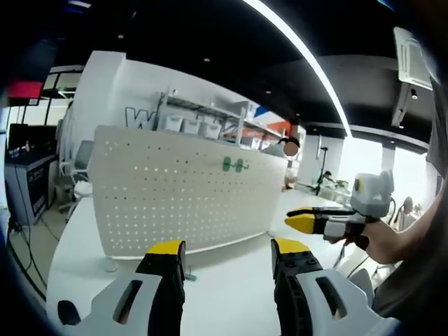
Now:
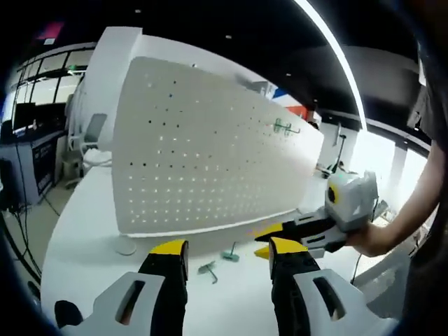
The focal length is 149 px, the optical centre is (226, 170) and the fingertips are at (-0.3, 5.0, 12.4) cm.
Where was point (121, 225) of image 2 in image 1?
[106, 249]
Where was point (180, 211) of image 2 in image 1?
[157, 233]
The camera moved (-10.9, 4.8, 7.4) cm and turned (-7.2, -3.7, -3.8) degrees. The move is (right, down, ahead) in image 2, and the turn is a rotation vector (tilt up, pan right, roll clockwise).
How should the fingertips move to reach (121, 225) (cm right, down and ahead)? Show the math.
Same point in image 1: (106, 249)
Lens distortion: too large to triangulate
Estimated depth ≈ 24.8 cm
Right of the camera ≈ -22.8 cm
Down from the camera ≈ 11.8 cm
From the fingertips = (right, down, depth) − fingertips = (-22.8, 11.8, 24.8) − (-0.3, 5.0, 12.4) = (-22.5, 6.8, 12.4) cm
Between the fingers? no
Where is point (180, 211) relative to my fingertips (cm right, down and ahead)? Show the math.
Same point in image 1: (157, 233)
Lens distortion: too large to triangulate
Estimated depth ≈ 31.5 cm
Right of the camera ≈ -10.4 cm
Down from the camera ≈ 9.0 cm
From the fingertips = (right, down, depth) − fingertips = (-10.4, 9.0, 31.5) − (-0.3, 5.0, 12.4) = (-10.1, 4.0, 19.1) cm
Between the fingers? no
